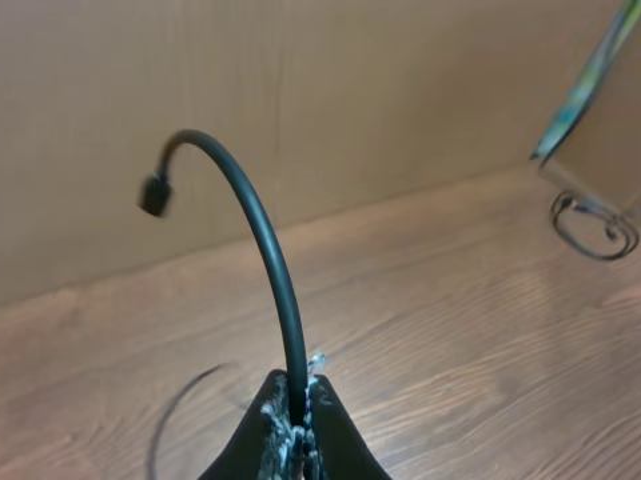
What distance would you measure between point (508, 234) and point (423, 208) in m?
0.18

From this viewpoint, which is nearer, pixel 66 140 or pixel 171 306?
pixel 66 140

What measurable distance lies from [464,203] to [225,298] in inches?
21.80

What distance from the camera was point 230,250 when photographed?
811mm

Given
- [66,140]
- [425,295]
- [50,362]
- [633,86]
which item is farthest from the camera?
[633,86]

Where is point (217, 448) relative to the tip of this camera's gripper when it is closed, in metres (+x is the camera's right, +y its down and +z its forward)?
(-0.135, 0.248, 0.482)

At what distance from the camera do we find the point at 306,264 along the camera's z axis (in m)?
0.80

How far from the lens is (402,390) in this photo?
2.160ft

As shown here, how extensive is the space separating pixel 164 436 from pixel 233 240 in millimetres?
363

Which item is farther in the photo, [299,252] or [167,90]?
[299,252]

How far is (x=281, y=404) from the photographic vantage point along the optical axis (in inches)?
2.99

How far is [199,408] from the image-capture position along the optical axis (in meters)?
0.61

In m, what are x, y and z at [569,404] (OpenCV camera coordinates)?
(0.378, 0.251, 0.669)

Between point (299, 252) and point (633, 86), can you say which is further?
point (633, 86)

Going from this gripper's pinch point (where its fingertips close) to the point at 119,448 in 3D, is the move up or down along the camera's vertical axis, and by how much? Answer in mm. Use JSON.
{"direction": "down", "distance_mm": 244}

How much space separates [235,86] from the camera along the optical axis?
1.984 ft

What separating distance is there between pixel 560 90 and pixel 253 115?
27.12 inches

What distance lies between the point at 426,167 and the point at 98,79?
64.4cm

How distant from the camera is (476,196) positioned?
975mm

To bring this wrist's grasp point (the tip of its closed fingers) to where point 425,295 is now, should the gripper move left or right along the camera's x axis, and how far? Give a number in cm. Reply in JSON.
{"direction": "right", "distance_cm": 19.0}

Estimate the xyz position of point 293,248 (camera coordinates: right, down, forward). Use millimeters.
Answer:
(-53, 16, 825)

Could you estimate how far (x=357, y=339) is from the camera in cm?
70.9

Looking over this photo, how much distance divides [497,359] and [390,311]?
0.605 feet

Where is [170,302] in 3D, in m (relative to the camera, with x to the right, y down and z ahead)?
(-0.253, 0.105, 0.722)

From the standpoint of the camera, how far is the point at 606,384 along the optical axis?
698 mm

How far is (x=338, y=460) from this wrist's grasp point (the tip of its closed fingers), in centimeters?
3.7

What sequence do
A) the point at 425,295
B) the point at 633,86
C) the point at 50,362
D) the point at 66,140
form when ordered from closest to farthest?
the point at 66,140
the point at 50,362
the point at 425,295
the point at 633,86
